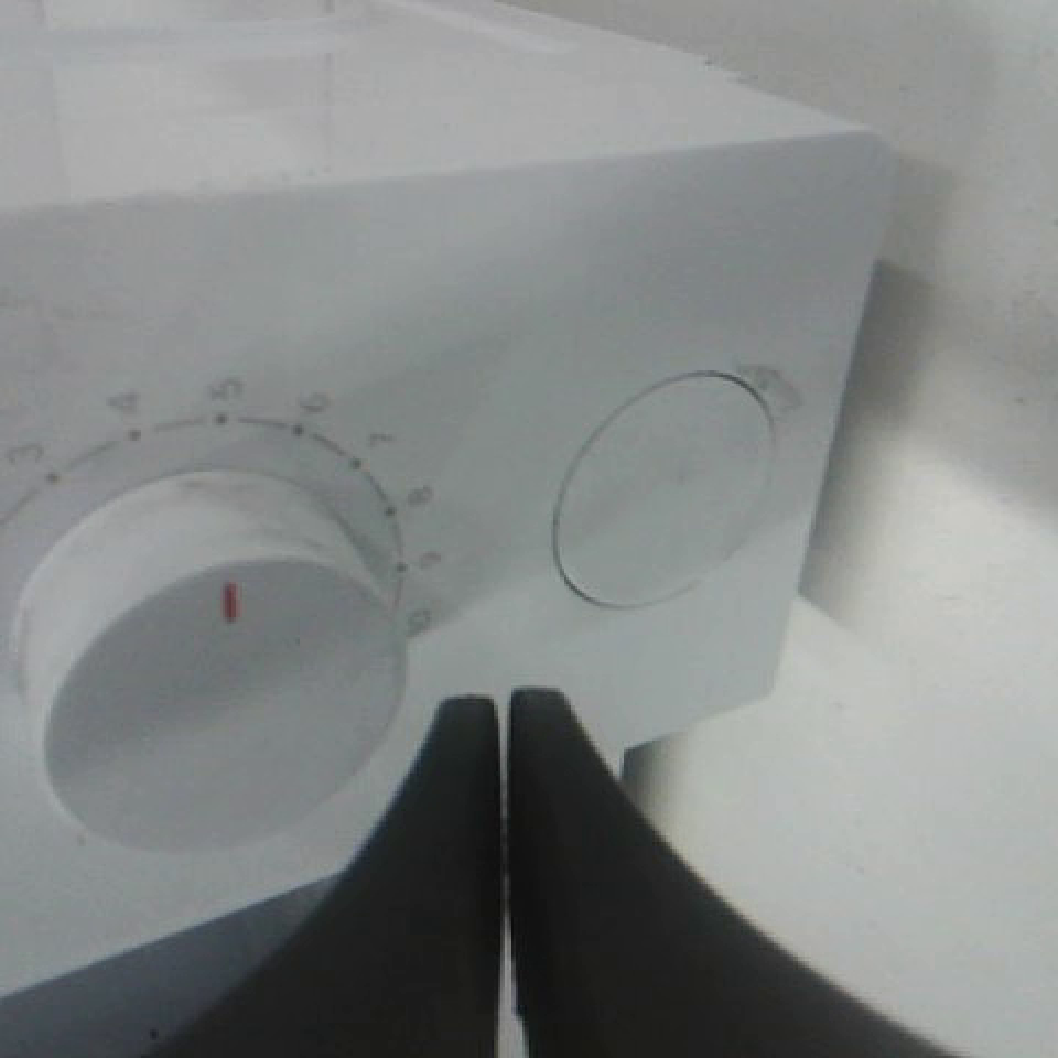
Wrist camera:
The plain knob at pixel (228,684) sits 10.4 centimetres from the camera.
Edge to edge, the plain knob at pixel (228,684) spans 3.3 centimetres.
